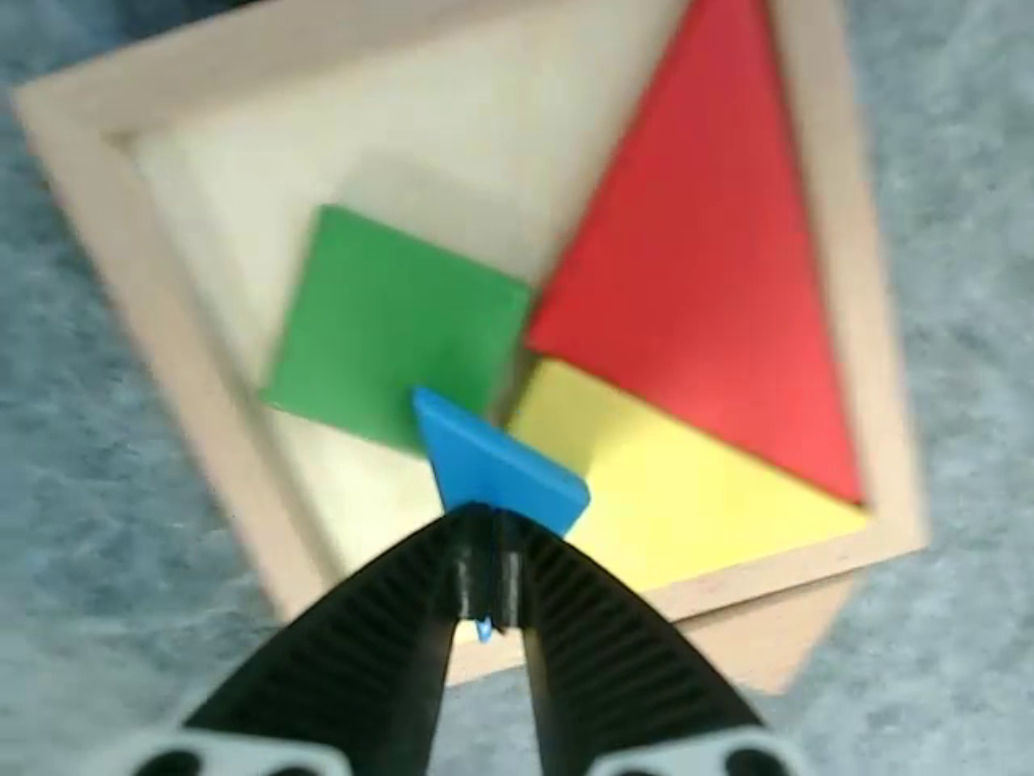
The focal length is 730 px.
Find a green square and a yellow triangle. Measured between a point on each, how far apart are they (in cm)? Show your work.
Green square: at (395, 332), depth ≈ 11.8 cm
Yellow triangle: at (679, 500), depth ≈ 13.2 cm
Difference in the image plane ≈ 5.7 cm
Depth difference = 13.2 - 11.8 = 1.4 cm
Distance = √(difference in the image plane² + depth difference²) = √(5.7² + 1.4²) = 5.9 cm
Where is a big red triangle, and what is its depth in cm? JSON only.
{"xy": [713, 275], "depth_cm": 12.0}
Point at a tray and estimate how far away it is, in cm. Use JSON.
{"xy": [325, 59], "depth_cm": 10.6}
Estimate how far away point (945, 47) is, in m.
0.120
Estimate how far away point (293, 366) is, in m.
0.118
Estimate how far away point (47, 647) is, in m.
0.144
